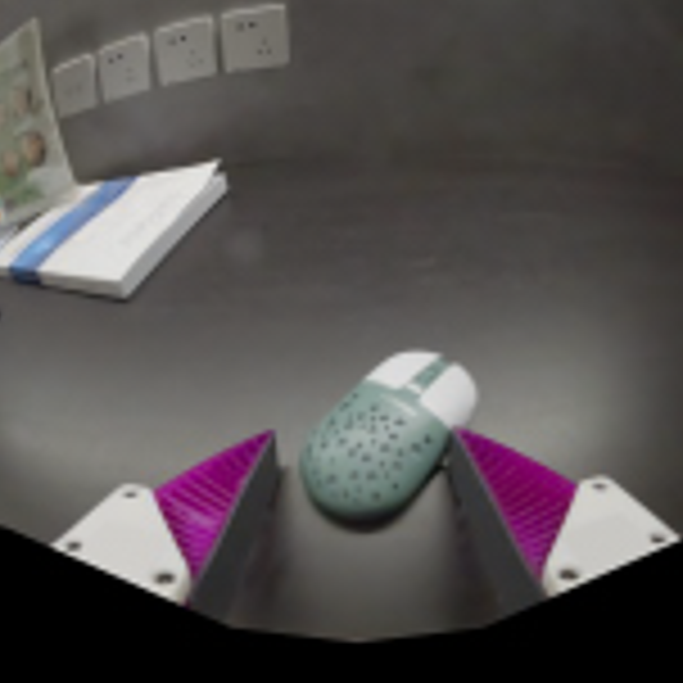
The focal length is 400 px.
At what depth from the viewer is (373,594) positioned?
0.488 feet

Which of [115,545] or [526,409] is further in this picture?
[526,409]

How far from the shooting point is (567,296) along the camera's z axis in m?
0.285

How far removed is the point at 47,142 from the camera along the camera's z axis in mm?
399

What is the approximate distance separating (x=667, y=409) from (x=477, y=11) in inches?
20.71

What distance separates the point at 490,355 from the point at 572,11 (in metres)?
0.549

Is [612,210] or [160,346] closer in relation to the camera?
[160,346]

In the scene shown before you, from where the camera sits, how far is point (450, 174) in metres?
0.477

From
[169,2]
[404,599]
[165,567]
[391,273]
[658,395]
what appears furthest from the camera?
[169,2]

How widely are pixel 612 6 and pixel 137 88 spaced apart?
0.754 metres

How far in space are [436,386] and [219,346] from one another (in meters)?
0.156

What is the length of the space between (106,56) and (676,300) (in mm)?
772

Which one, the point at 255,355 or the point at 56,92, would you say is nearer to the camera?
the point at 255,355

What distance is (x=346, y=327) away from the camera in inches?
10.91

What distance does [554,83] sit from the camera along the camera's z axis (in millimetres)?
435

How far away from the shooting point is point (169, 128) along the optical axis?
1.577ft

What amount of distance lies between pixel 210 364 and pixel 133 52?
0.481 metres

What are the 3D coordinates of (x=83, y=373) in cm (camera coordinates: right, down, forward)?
(-19.4, 3.1, 25.2)

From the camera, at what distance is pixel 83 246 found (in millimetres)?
348

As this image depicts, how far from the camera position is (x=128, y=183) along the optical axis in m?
0.459

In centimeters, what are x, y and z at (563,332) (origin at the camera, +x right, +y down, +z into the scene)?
(16.1, -0.2, 25.7)

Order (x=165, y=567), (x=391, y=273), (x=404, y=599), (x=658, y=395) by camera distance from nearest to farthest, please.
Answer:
(x=165, y=567) → (x=404, y=599) → (x=658, y=395) → (x=391, y=273)

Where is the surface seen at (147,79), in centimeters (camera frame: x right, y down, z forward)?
(-28.7, -36.0, 42.1)
